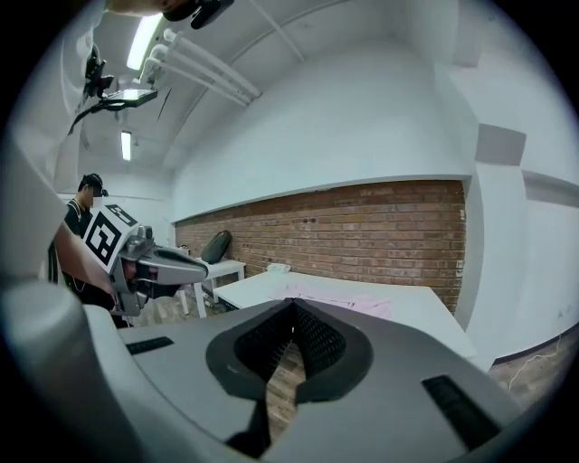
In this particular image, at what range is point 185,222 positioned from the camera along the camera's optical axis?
282.1 centimetres

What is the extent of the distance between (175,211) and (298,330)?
13.969 ft

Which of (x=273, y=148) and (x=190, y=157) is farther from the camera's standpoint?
(x=190, y=157)

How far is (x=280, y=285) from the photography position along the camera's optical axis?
821 mm

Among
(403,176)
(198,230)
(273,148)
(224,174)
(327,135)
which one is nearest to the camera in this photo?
(403,176)

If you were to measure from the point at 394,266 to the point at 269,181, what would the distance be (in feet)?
3.703

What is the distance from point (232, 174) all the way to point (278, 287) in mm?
1313

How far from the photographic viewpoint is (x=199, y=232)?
2.282 m

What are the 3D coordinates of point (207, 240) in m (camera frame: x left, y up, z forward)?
(1.401, -0.129, 2.066)

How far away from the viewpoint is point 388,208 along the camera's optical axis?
753 millimetres

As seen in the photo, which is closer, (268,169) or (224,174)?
(268,169)

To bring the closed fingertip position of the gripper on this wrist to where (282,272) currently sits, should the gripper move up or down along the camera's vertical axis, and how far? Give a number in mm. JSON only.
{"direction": "down", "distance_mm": 263}

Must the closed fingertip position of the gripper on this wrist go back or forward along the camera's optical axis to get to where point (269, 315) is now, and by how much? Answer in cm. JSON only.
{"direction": "back", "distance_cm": 2.4}

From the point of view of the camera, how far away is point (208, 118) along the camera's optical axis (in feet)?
6.466

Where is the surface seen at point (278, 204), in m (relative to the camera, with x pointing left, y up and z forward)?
(0.124, 0.261, 1.231)

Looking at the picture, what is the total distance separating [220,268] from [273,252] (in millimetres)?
580

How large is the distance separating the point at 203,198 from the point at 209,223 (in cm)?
41.7

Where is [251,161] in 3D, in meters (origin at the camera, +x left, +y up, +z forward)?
(0.408, 0.722, 1.249)

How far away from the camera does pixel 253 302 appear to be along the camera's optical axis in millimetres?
597

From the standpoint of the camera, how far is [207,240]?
6.780ft

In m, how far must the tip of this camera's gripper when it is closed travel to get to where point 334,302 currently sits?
0.572

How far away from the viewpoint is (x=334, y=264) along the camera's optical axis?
0.953m

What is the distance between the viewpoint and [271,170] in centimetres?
109.5

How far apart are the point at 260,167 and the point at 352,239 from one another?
1.000m

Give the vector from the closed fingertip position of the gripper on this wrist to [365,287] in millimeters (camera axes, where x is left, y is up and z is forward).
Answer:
(-452, -274, 635)

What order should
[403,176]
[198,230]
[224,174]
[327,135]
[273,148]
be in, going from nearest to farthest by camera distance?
[403,176] < [327,135] < [273,148] < [224,174] < [198,230]

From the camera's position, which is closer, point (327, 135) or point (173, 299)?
point (327, 135)
